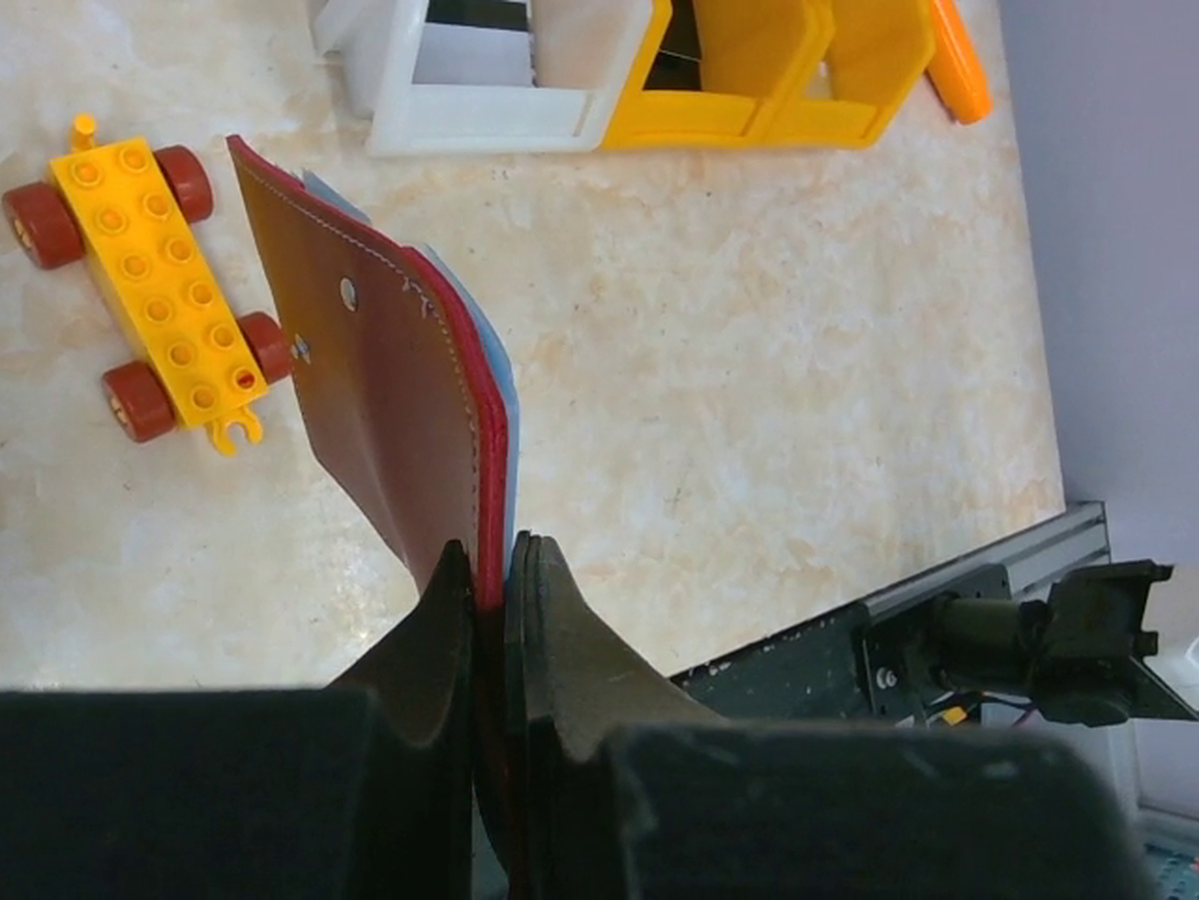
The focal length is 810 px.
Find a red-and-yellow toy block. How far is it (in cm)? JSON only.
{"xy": [122, 197], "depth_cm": 26.5}
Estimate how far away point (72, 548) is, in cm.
27.6
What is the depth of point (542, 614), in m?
0.108
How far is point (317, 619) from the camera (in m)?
0.323
